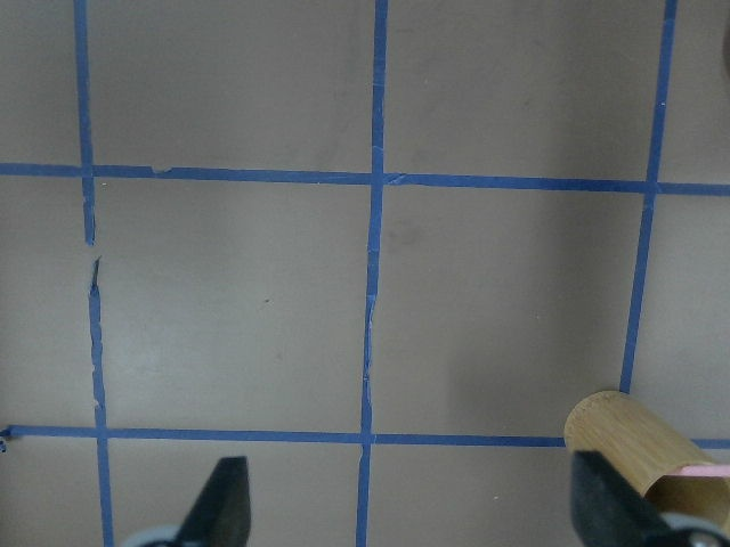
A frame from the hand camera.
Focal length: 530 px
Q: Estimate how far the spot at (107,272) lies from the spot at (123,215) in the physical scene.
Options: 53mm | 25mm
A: 53mm
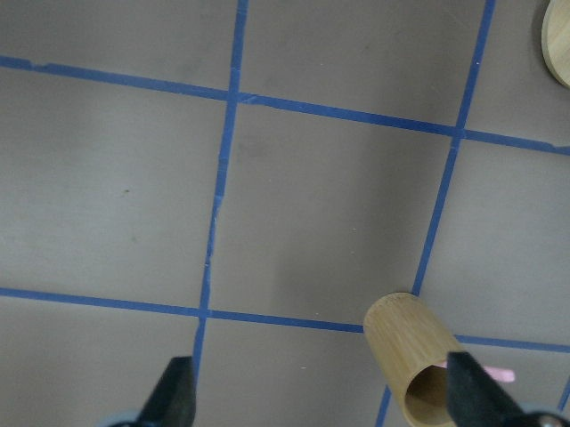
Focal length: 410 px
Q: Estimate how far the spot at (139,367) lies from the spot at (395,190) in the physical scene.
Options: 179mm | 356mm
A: 356mm
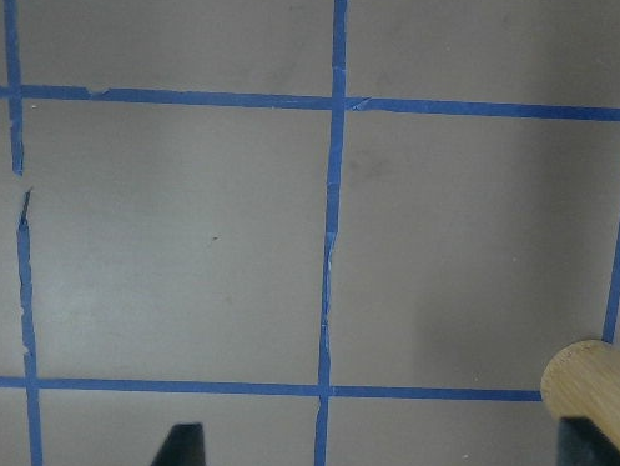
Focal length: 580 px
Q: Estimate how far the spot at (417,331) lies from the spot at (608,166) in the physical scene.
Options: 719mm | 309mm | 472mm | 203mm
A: 203mm
